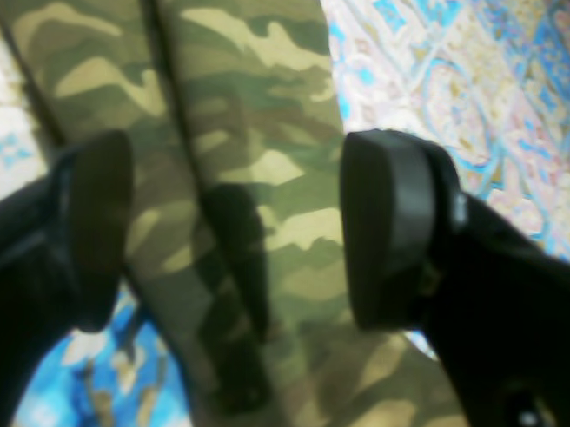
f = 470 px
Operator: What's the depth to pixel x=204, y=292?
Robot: 16.6 cm.
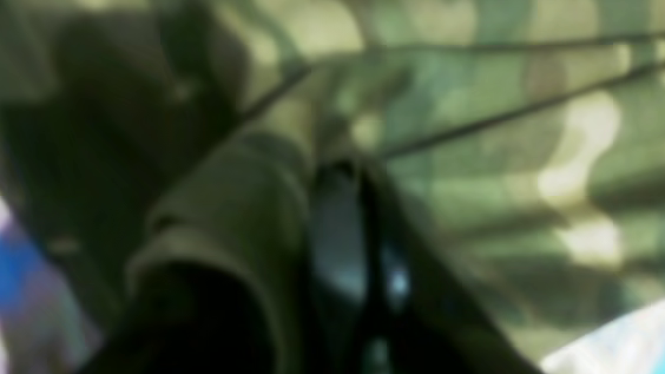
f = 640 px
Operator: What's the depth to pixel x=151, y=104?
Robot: 12.4 cm.
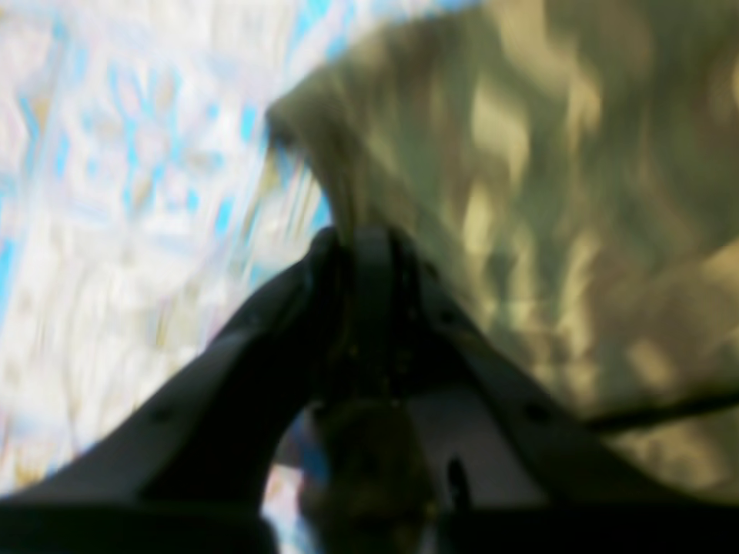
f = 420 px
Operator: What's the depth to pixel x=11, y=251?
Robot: 19.2 cm.
